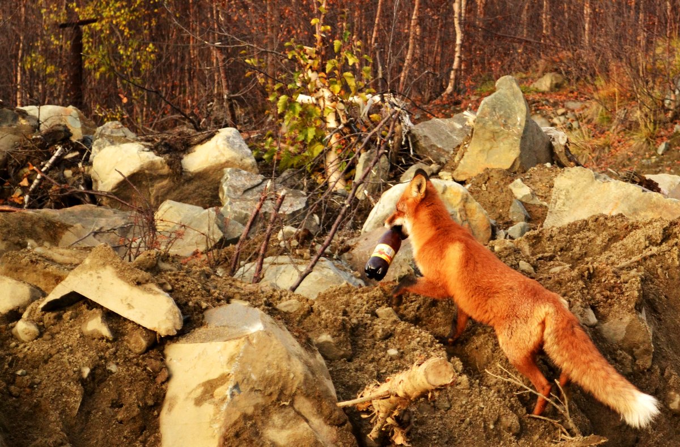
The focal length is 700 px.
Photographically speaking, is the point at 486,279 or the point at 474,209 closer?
the point at 486,279

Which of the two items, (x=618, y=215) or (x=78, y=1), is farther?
(x=78, y=1)

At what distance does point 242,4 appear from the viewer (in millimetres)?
18844

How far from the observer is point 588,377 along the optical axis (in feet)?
13.4

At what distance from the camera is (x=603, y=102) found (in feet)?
54.0

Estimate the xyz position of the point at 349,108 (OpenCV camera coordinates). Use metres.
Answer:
(0.14, -1.76, 10.77)

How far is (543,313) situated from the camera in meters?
4.27

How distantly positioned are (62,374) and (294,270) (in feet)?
11.0

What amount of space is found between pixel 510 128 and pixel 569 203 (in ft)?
7.35

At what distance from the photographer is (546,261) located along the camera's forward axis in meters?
6.08

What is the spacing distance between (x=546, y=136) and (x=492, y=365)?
701cm

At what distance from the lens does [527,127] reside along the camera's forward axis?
10.2 m

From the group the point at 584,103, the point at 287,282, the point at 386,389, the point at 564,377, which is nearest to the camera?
the point at 386,389

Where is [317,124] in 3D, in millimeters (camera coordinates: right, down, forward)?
(-335, -1490, 10547)

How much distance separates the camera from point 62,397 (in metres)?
3.57

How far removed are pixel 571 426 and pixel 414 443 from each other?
1035mm

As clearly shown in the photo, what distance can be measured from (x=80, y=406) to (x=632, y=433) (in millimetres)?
3546

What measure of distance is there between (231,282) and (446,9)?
58.0 ft

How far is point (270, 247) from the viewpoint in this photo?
780cm

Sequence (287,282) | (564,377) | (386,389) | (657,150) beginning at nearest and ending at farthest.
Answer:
(386,389)
(564,377)
(287,282)
(657,150)

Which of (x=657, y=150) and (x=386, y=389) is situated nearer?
(x=386, y=389)

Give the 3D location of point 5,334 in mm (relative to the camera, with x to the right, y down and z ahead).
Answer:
(-1855, 617, 3902)

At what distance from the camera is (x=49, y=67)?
54.0 ft
